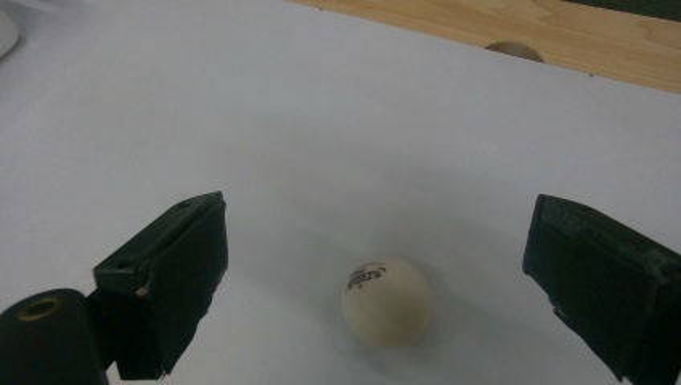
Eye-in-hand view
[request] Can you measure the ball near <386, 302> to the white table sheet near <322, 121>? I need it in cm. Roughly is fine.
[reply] Approx. 13 cm.
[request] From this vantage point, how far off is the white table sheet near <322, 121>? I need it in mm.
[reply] Approx. 236 mm.
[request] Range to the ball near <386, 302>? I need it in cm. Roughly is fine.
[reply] Approx. 14 cm.
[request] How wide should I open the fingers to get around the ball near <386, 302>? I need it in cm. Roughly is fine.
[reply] Approx. 4 cm.
